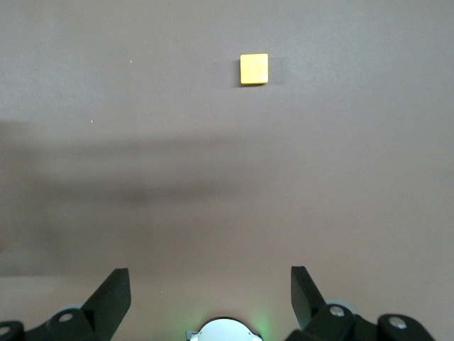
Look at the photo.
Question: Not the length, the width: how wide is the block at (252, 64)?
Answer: 0.049 m

